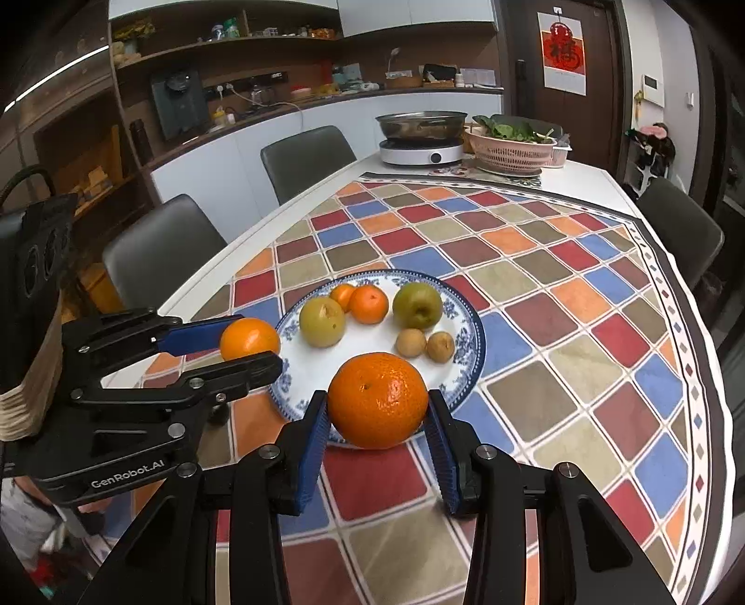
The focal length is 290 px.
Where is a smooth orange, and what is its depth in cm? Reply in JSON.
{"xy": [378, 398], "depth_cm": 10.3}
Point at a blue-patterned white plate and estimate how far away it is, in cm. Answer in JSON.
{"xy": [311, 368], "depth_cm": 27.4}
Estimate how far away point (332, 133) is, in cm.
89.2
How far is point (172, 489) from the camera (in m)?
0.055
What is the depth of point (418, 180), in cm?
62.8
